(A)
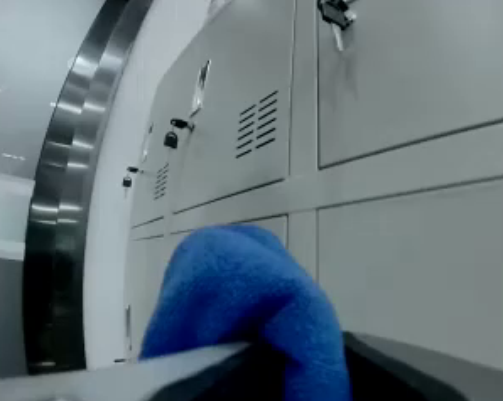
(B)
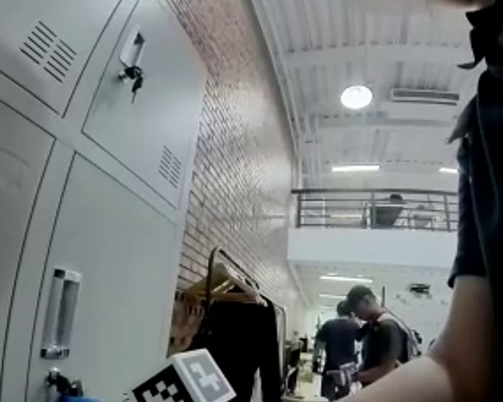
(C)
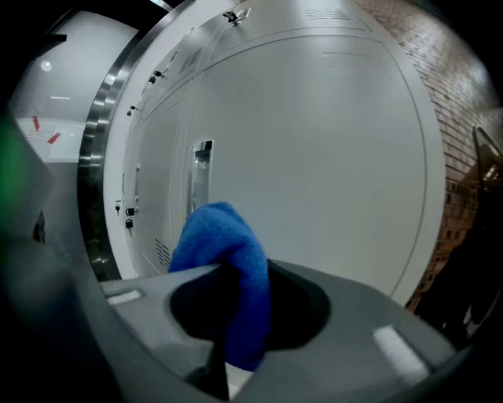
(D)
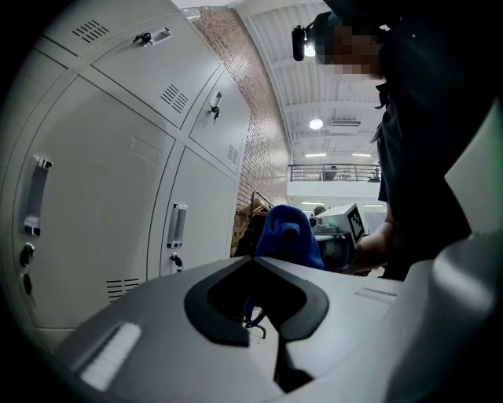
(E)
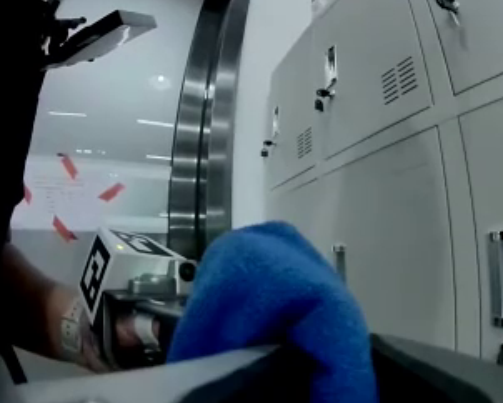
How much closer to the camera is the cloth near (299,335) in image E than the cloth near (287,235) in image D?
0.035 metres
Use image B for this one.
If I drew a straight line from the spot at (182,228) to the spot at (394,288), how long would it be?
5.218 metres
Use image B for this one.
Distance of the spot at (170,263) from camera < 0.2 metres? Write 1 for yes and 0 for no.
0
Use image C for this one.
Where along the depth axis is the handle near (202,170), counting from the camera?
0.133 metres
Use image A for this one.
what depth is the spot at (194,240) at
0.110 metres
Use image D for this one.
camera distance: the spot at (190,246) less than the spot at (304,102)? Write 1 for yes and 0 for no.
1
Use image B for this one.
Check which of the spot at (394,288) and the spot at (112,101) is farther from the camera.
the spot at (394,288)
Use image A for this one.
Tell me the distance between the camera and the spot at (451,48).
0.116 metres
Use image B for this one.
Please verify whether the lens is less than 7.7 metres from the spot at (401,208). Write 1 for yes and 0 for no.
1
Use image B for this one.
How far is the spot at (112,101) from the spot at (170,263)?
0.296 metres
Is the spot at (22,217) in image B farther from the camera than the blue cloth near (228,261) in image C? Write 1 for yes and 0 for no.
1
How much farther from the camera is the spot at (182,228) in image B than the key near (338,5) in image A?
0.375 metres
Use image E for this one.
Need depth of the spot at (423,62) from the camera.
0.276 metres
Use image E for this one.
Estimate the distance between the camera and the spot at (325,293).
0.077 metres
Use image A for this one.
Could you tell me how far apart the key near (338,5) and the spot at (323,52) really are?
0.047 metres
